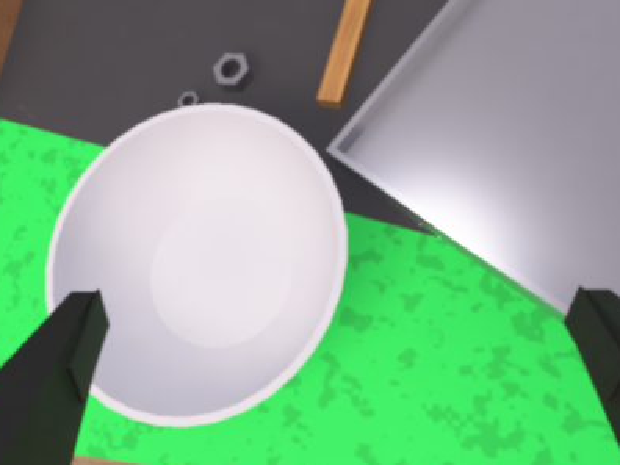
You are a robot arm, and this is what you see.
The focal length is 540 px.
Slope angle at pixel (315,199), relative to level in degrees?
about 57 deg
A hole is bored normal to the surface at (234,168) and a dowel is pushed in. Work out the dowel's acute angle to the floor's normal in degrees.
about 42 deg
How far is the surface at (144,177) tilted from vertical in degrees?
about 37 deg
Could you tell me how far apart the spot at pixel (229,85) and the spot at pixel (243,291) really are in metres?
about 0.099 meters
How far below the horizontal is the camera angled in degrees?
about 69 deg
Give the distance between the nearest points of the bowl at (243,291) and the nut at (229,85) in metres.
about 0.034 meters
